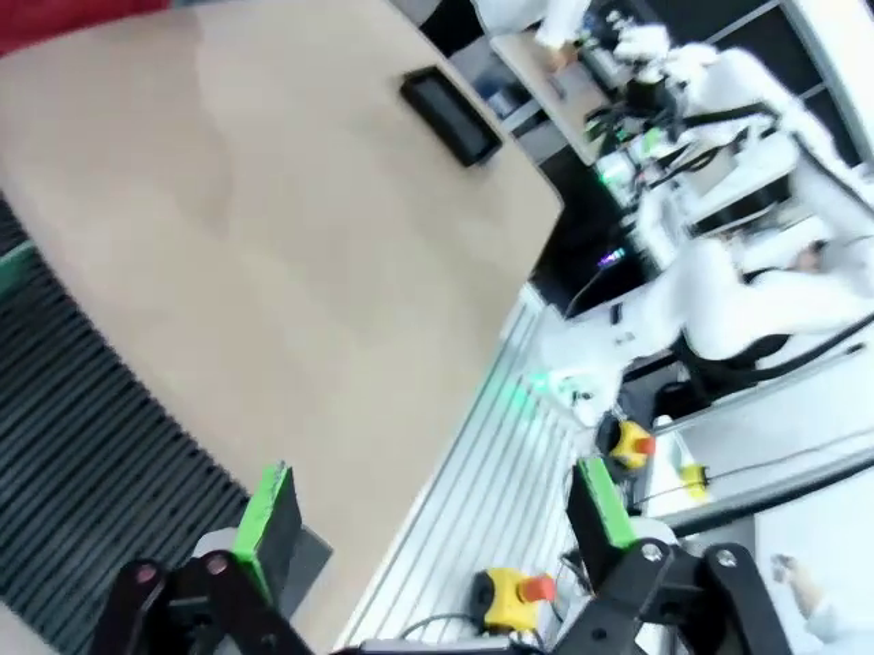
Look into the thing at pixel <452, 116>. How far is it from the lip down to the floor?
0.7 inches

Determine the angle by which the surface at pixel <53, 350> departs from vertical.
88 deg

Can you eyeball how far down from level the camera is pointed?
39 deg

